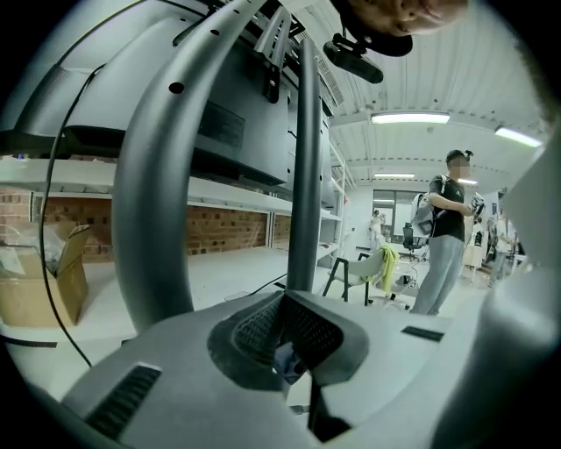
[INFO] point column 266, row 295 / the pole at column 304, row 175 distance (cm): 17.6
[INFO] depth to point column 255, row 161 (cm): 19.9
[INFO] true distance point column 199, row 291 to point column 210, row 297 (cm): 6.8
